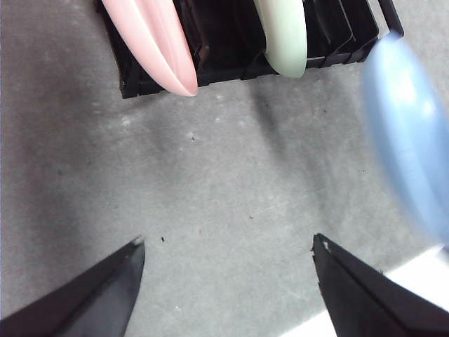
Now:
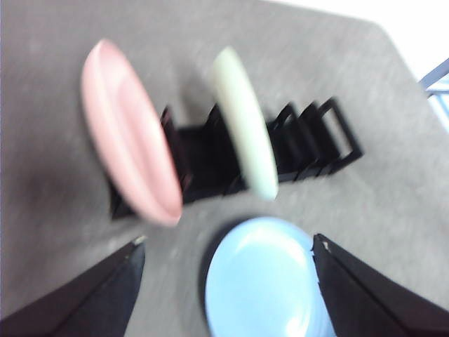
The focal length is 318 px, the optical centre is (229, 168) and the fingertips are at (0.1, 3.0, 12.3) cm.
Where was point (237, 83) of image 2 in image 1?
out of view
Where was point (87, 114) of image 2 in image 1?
out of view
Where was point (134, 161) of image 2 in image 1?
[143, 15]
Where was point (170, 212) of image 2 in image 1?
[185, 84]
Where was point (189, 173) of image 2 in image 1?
[204, 44]
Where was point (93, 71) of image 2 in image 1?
out of view
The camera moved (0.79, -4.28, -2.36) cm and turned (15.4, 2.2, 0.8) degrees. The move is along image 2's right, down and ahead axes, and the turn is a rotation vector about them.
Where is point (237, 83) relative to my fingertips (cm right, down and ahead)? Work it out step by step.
Match in image 1: out of view, so can't triangulate
Depth by eye ≈ 33.9 cm
Right of the camera = (x − centre x) × depth / focal length = (237 − 229) × 33.9 / 318 = 0.9 cm
Down from the camera = (y − centre y) × depth / focal length = (83 − 168) × 33.9 / 318 = -9.1 cm
From the fingertips = (right, down, depth) − fingertips = (0.9, -9.1, 33.9) − (0.1, 3.0, 12.3) = (0.8, -12.1, 21.6) cm
Between the fingers? no
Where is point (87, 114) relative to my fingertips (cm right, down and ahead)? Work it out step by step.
Match in image 1: out of view, so can't triangulate
Depth by eye ≈ 27.3 cm
Right of the camera = (x − centre x) × depth / focal length = (87 − 229) × 27.3 / 318 = -12.2 cm
Down from the camera = (y − centre y) × depth / focal length = (114 − 168) × 27.3 / 318 = -4.6 cm
From the fingertips = (right, down, depth) − fingertips = (-12.2, -4.6, 27.3) − (0.1, 3.0, 12.3) = (-12.3, -7.6, 15.0) cm
Between the fingers? no
